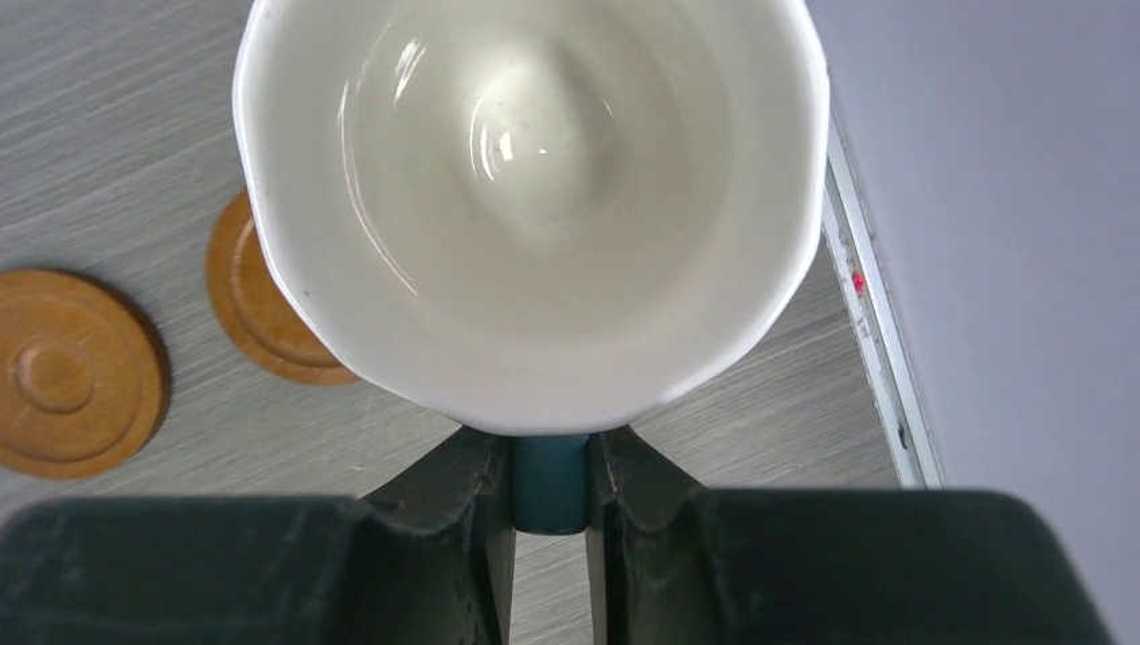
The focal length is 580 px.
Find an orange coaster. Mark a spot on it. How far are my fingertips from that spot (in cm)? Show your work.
Where the fingertips would meet: at (551, 400), depth ~ 14.9 cm
Orange coaster: at (85, 389), depth ~ 29.5 cm
Ahead = object depth - fingertip depth = 29.5 - 14.9 = 14.6 cm
Right of the fingertips ~ -24.2 cm
Down from the fingertips ~ 1.2 cm
Total distance = sqrt(ahead**2 + right**2 + down**2) = sqrt(14.6**2 + (-24.2)**2 + 1.2**2) = 28.3 cm
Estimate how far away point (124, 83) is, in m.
0.277
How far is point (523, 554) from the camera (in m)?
0.331
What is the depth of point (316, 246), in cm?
8.5
